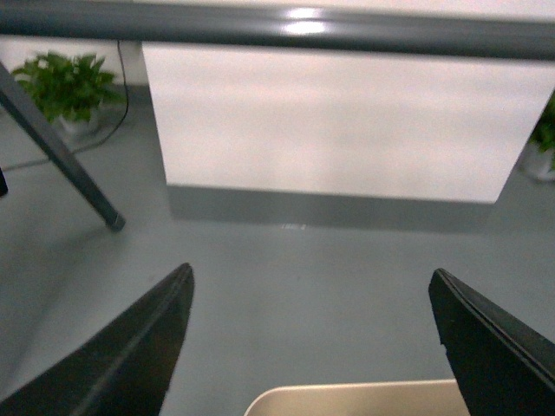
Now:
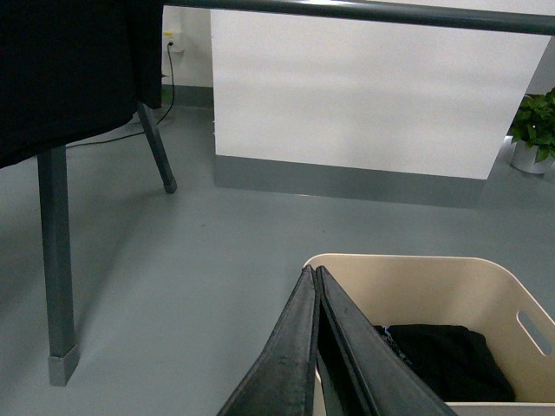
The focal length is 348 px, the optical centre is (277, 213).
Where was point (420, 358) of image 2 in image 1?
out of view
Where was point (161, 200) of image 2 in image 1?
[104, 242]
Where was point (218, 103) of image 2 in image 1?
[160, 126]
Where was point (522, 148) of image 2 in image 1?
[533, 152]
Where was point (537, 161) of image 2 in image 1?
[551, 169]
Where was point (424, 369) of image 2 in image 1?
out of view
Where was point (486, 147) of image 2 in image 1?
[495, 167]
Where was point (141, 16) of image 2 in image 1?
out of view
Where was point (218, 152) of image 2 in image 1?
[169, 182]
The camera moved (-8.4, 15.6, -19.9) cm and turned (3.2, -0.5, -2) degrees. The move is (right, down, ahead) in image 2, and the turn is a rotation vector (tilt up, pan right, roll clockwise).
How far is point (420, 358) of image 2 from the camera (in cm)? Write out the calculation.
Same point in image 1: out of view, so can't triangulate
Depth ≈ 62.7 cm
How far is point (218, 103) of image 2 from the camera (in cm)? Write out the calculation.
Same point in image 1: (160, 126)
Lens distortion: small
Without the rotation = (160, 126) rotated by (-3.2, 0.5, 2) degrees = (168, 143)
Parallax in x = 168 − 218 = -50 px
Pixels from centre = 168 − 277 = -109 px
Depth = (focal length × move right − pixels from centre × move ahead) ÷ parallax = (348 × (-8.4) − (-109) × (-19.9)) ÷ (-50) = (-2923.2 − 2169.1) ÷ (-50) = -5092.3 ÷ (-50) = 101.8 cm
